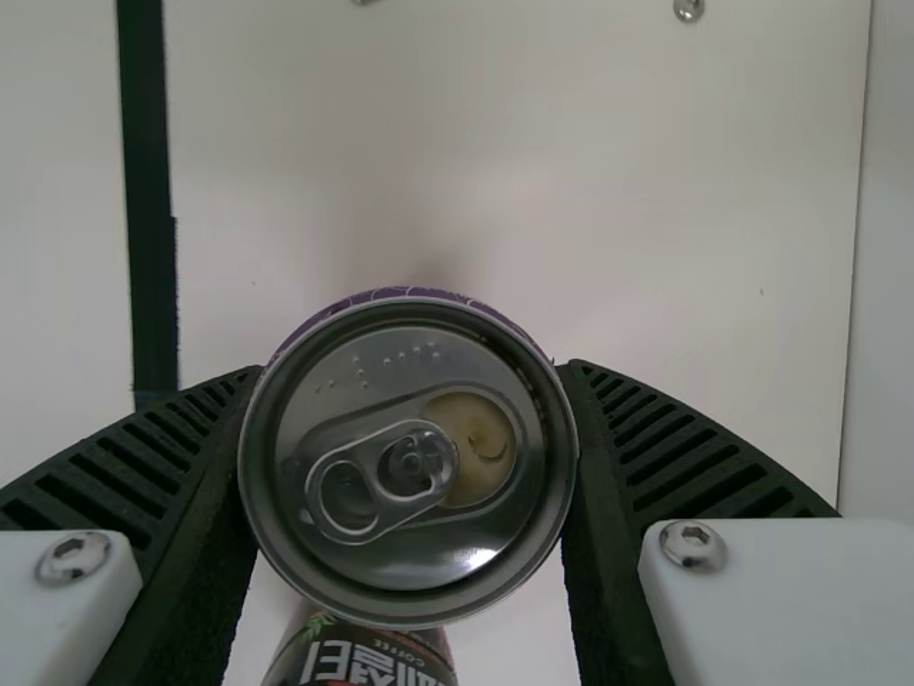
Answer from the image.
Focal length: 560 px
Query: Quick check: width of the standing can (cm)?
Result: 5.4 centimetres
